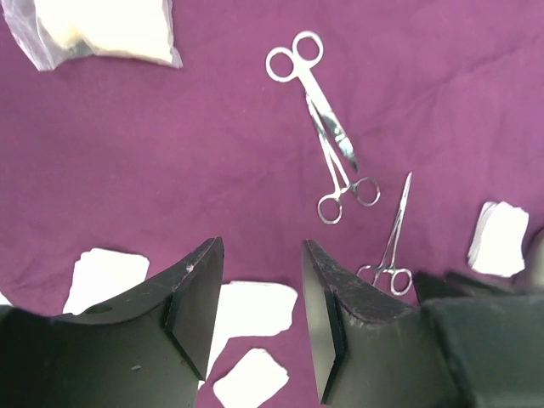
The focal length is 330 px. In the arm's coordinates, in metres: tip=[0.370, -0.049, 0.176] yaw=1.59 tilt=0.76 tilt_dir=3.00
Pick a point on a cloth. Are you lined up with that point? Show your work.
Cloth: pixel (129, 156)
Going straight down, the gripper lands at: (241, 202)
Offset right in the image ≈ -0.095 m
Offset up in the image ≈ 0.043 m
Image right, in the arm's axes = (cos(yaw), sin(yaw)) = (cos(1.59), sin(1.59)) = (-0.019, 1.000)
Image up, in the arm's axes = (-sin(yaw), cos(yaw)) = (-1.000, -0.019)
Move = offset right × image right + offset up × image up = -0.095 × (-0.019, 1.000) + 0.043 × (-1.000, -0.019) = (-0.041, -0.096) m
New position = tip + move = (0.370, -0.049) + (-0.041, -0.096) = (0.329, -0.145) m
Distance to move = √((-0.041)² + (-0.096)²) = 0.104 m
Lined up (within 0.02 m)? 0.104 ≥ 0.02, so no
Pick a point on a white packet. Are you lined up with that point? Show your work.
White packet: pixel (55, 31)
Going straight down, the gripper lands at: (241, 202)
Offset right in the image ≈ -0.134 m
Offset up in the image ≈ 0.132 m
Image right, in the arm's axes = (cos(yaw), sin(yaw)) = (cos(1.59), sin(1.59)) = (-0.019, 1.000)
Image up, in the arm's axes = (-sin(yaw), cos(yaw)) = (-1.000, -0.019)
Move = offset right × image right + offset up × image up = -0.134 × (-0.019, 1.000) + 0.132 × (-1.000, -0.019) = (-0.129, -0.137) m
New position = tip + move = (0.370, -0.049) + (-0.129, -0.137) = (0.241, -0.186) m
Distance to move = √((-0.129)² + (-0.137)²) = 0.188 m
Lined up (within 0.02 m)? 0.188 ≥ 0.02, so no
